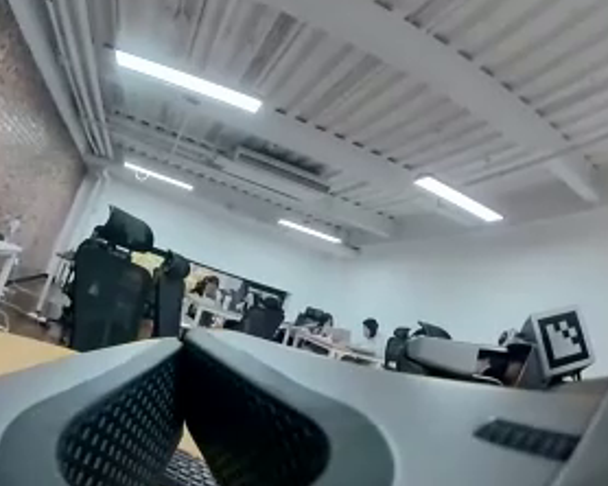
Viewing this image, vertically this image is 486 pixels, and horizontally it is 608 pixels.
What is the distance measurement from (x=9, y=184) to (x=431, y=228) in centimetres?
541.4

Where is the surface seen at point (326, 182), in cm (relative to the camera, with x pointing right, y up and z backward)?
(33.6, 82.2, -470.7)

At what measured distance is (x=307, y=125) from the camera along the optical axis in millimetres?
3469

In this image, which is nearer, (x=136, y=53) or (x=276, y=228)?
(x=136, y=53)

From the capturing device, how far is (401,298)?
508.5cm

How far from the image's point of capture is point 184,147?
4071 mm

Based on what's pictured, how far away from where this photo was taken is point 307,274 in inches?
209.97

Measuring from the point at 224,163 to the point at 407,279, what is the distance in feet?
10.295

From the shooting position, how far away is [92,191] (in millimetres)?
3817

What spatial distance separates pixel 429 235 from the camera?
5.098 m

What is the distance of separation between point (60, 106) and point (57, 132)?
0.449 m

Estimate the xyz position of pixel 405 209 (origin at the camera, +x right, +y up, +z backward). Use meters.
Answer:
(1.516, 0.470, -5.138)

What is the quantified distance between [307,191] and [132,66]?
288.8cm

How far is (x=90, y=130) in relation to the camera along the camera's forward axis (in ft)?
11.251

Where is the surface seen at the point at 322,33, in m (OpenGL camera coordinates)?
(0.226, 1.501, -2.207)

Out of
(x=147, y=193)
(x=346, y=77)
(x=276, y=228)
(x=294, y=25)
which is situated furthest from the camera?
(x=276, y=228)

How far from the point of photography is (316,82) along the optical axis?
9.086 ft

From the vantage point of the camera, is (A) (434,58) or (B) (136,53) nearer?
(B) (136,53)

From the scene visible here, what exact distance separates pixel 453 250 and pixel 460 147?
1.739 meters

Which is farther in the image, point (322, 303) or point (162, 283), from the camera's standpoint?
point (322, 303)

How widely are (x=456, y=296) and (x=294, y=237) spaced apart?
7.797 feet

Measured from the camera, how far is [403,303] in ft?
16.564

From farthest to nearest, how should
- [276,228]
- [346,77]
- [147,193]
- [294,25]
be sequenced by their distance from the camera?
[276,228]
[147,193]
[346,77]
[294,25]
